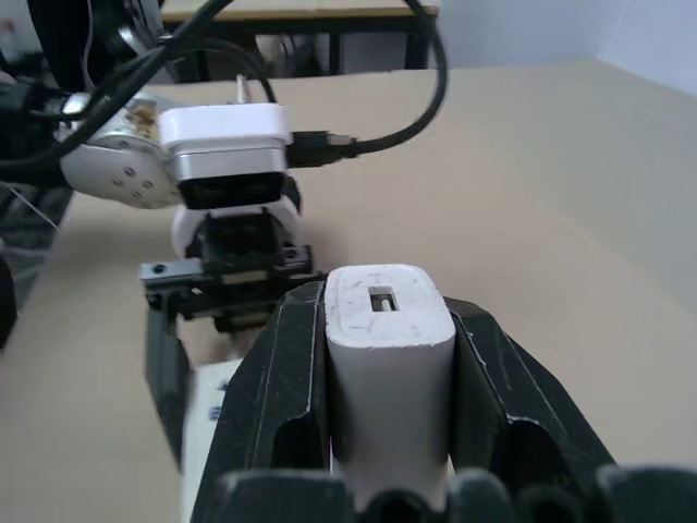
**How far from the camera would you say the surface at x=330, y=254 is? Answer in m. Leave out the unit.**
0.300

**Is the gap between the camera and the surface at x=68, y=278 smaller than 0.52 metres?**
yes

